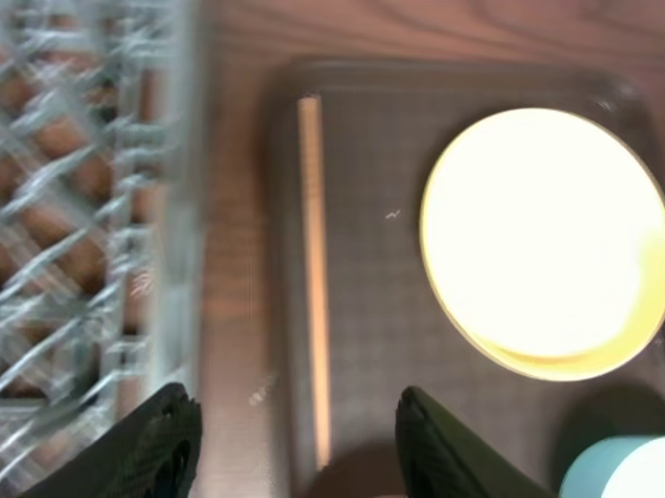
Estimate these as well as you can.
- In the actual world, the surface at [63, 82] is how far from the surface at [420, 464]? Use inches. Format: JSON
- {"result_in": 11.5}
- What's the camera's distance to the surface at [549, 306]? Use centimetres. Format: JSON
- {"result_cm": 32.4}
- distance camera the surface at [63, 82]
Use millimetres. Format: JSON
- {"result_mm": 263}
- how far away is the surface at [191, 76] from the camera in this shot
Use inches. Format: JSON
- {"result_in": 11.5}
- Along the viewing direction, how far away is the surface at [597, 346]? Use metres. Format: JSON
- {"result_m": 0.321}
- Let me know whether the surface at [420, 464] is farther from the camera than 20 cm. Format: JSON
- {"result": false}
